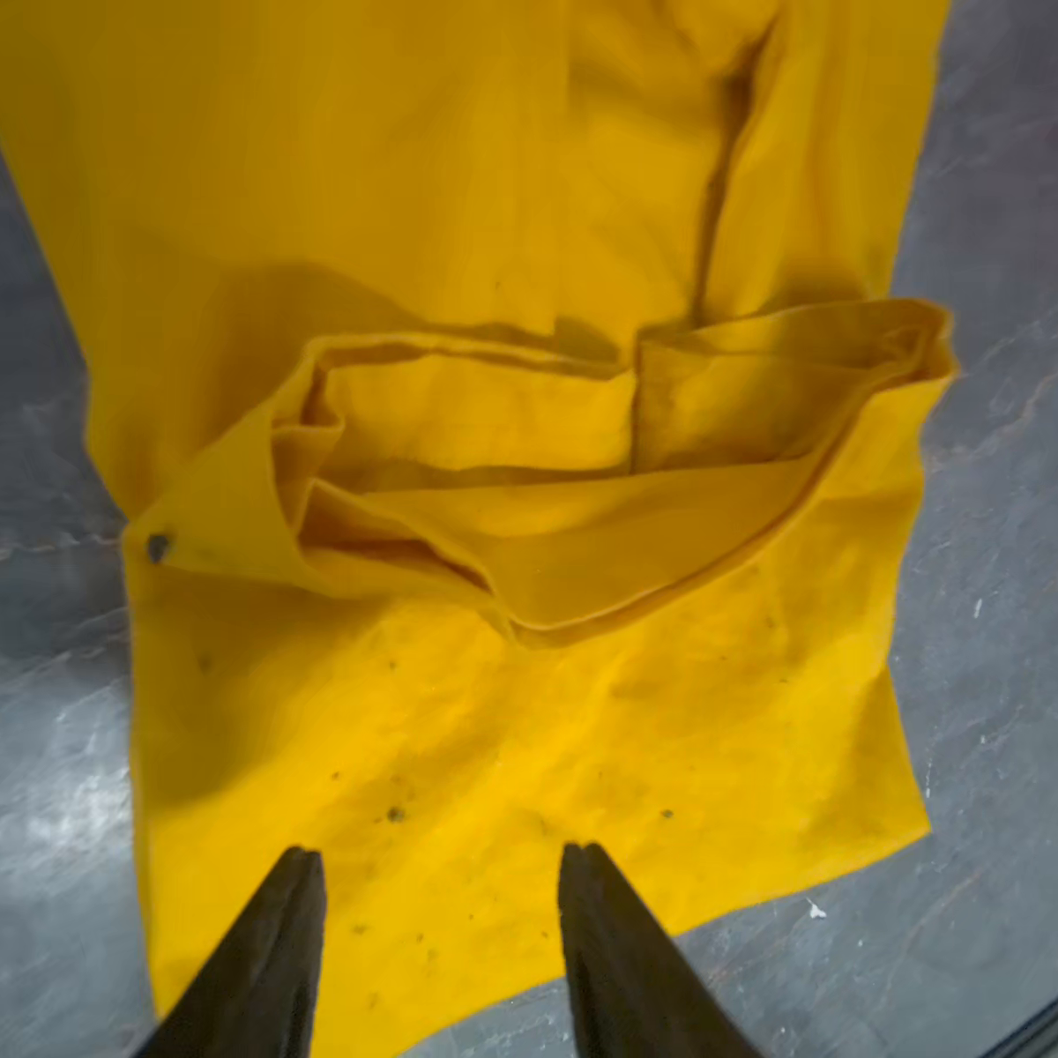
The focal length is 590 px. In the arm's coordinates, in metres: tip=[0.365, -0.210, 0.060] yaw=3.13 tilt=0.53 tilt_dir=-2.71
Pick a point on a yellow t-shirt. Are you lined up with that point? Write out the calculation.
Yellow t-shirt: at (473, 262)
Going straight down, the gripper lands at: (363, 743)
Error right in the image ~ 0.027 m
Error up in the image ~ 0.091 m
Image right, in the arm's axes = (cos(yaw), sin(yaw)) = (cos(3.13), sin(3.13)) = (-1.000, 0.012)
Image up, in the arm's axes = (-sin(yaw), cos(yaw)) = (-0.012, -1.000)
Move = error right * image right + error up * image up = 0.027 * (-1.000, 0.012) + 0.091 * (-0.012, -1.000) = (-0.028, -0.091) m
Goal = tip + move = (0.365, -0.210) + (-0.028, -0.091) = (0.337, -0.301) m
Length of the move = sqrt((-0.028)**2 + (-0.091)**2) = 0.095 m
Lined up (within 0.02 m)? 0.095 >= 0.02, so no
